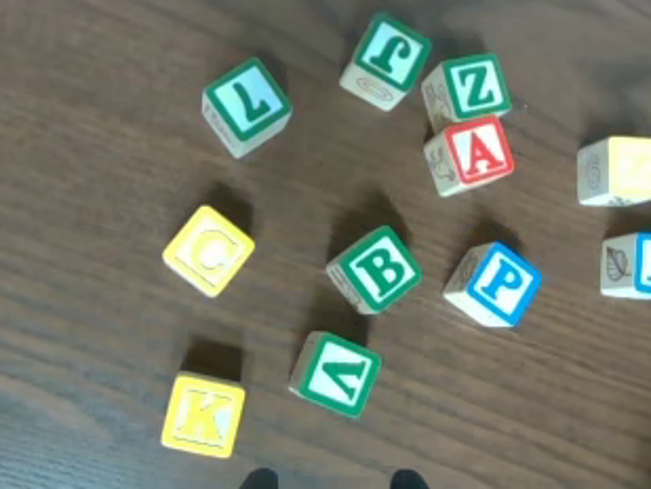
In reality, the red-faced cube at (x=470, y=157) is 38 millimetres wide.
In reality, the yellow cube at (x=207, y=251) is 29 millimetres wide.
The range from the camera to the yellow cube at (x=207, y=251) is 297 millimetres.
Between the green-faced cube at (x=245, y=104) and the red-faced cube at (x=470, y=157), the distance is 109 millimetres.
Measured from the camera, the red-faced cube at (x=470, y=157) is 326 millimetres away.
The distance between the camera and the green-faced cube at (x=245, y=104) comes out to 306 millimetres.
